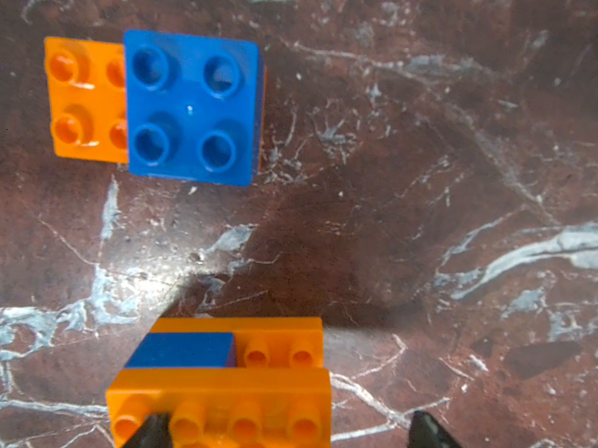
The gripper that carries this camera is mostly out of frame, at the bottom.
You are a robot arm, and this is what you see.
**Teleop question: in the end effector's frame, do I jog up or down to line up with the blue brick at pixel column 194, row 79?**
up

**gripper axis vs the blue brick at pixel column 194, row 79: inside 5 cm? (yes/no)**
no

